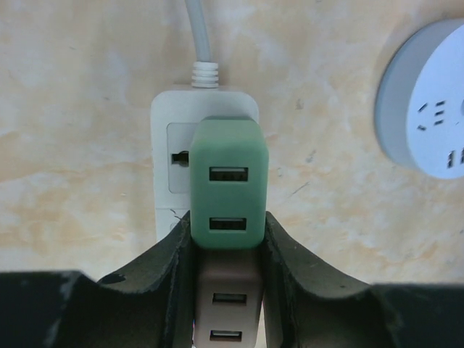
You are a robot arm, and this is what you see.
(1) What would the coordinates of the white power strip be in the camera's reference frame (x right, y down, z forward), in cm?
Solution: -2.6, 0.0, 13.7
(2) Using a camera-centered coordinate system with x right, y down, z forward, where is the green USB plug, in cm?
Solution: 0.0, -0.6, 9.9
